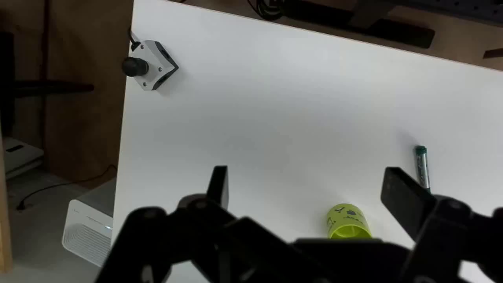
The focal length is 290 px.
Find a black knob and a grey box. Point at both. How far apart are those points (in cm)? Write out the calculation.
Black knob: pixel (134, 67), depth: about 56.8 cm
Grey box: pixel (155, 65), depth: about 60.1 cm
Gap across the image: about 3.2 cm
Depth gap = 60.1 - 56.8 = 3.3 cm
Total distance = sqrt(gap across the image^2 + depth gap^2) = sqrt(3.2^2 + 3.3^2) = 4.6 cm
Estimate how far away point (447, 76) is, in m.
0.548
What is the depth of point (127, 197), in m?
0.760
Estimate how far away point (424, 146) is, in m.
0.581
